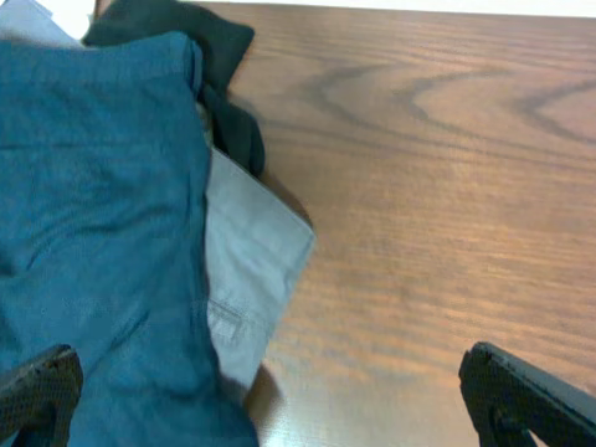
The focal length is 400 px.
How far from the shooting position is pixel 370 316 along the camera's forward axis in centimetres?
33.8

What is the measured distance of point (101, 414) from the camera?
26.2cm

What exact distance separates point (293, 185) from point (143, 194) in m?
0.13

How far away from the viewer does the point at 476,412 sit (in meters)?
0.09

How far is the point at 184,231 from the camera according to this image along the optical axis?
11.79 inches

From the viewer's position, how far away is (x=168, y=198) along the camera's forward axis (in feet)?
1.00

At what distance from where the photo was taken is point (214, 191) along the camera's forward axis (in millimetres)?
321

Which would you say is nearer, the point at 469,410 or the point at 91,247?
the point at 469,410

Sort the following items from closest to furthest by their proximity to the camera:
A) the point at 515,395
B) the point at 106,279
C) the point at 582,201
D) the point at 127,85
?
1. the point at 515,395
2. the point at 106,279
3. the point at 127,85
4. the point at 582,201

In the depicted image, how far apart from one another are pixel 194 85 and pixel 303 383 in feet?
0.86

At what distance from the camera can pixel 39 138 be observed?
0.997 feet

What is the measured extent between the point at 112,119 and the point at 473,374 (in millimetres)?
314

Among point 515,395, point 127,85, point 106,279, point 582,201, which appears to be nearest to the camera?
point 515,395

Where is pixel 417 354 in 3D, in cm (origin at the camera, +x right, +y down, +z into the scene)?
(9.6, 10.6, 33.2)

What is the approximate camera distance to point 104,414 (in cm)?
26.2

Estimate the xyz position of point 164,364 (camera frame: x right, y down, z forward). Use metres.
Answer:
(-0.090, 0.095, 0.266)

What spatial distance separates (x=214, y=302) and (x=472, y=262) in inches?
8.55

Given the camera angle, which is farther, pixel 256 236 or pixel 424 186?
pixel 424 186

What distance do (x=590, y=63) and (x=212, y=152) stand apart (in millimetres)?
361

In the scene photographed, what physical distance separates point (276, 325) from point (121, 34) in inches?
11.87

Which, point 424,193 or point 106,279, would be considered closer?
point 106,279

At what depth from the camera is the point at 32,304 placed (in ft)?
0.94

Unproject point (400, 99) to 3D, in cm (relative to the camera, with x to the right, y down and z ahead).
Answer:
(9.5, -11.6, 38.4)
